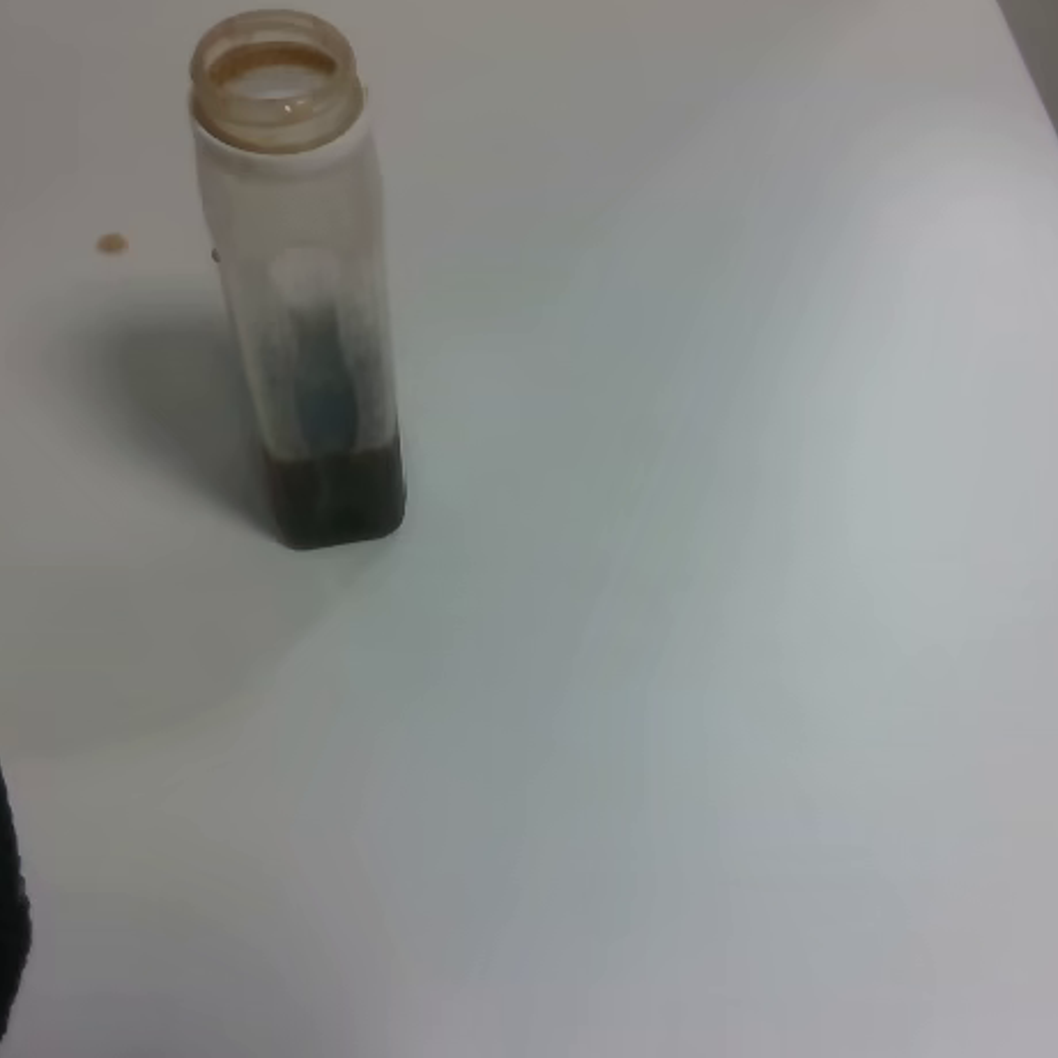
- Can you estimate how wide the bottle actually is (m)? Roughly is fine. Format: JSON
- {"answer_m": 0.04}
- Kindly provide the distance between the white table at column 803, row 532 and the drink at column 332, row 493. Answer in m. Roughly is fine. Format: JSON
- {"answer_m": 0.14}
